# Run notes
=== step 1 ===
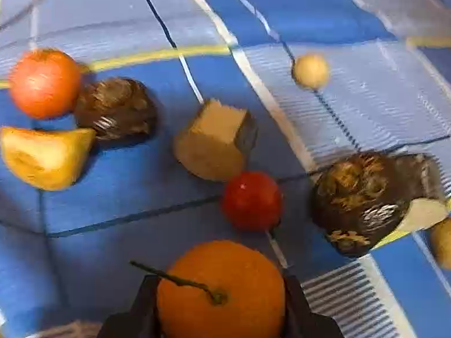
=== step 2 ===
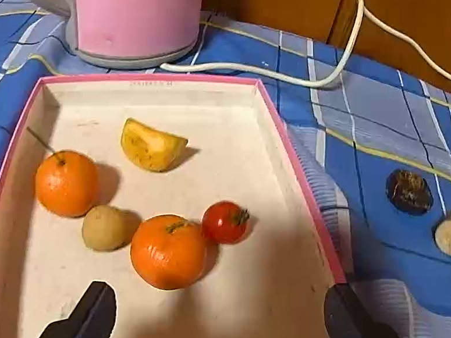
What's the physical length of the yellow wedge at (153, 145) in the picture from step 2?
4.5cm
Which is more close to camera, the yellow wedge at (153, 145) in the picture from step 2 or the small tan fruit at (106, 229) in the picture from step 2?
the small tan fruit
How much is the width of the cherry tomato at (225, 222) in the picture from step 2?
2.7cm
